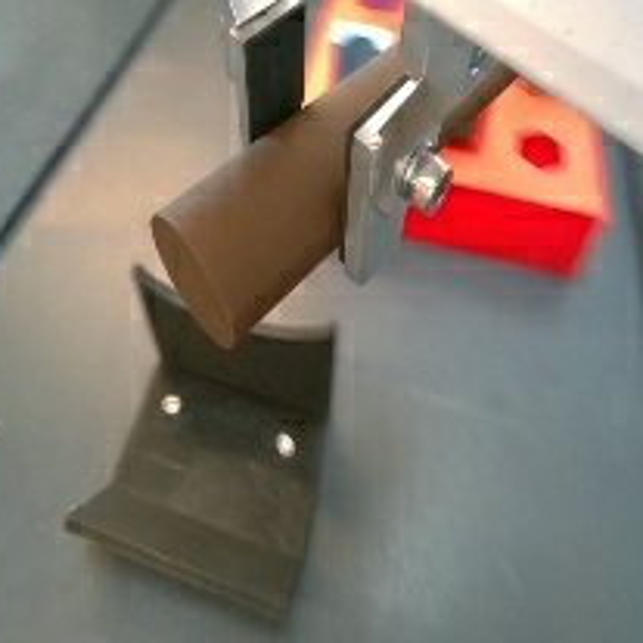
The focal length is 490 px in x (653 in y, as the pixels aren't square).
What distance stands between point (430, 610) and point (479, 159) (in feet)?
0.763

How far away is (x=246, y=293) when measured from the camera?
0.372 feet

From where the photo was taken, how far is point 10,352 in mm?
332

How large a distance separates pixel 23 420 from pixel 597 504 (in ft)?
1.189

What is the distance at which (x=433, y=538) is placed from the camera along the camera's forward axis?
28.7 cm

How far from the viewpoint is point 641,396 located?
1.093 ft

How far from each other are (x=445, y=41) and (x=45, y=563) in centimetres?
29.3

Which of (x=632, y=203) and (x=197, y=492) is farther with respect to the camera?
(x=632, y=203)

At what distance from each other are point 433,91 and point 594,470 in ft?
0.886

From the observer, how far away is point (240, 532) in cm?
27.7

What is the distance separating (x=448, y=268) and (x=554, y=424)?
0.111 m

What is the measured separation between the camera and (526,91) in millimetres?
398

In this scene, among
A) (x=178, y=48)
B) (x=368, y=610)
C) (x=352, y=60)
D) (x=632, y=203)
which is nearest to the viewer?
(x=368, y=610)

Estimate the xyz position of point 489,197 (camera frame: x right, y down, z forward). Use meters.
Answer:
(0.119, -0.067, 0.349)

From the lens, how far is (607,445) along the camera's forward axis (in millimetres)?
317

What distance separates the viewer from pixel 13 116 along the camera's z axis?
39.7 cm

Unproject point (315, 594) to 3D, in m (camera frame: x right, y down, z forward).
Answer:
(-0.004, 0.113, 0.271)

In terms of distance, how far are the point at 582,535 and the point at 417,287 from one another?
0.158m

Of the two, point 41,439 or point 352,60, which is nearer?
point 41,439

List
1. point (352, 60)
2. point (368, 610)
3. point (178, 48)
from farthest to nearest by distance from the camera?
point (178, 48)
point (352, 60)
point (368, 610)

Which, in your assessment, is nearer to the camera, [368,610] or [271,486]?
[368,610]

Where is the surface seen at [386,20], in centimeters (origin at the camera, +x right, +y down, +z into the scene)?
(6.0, -21.0, 44.3)

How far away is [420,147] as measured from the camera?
11.0 centimetres
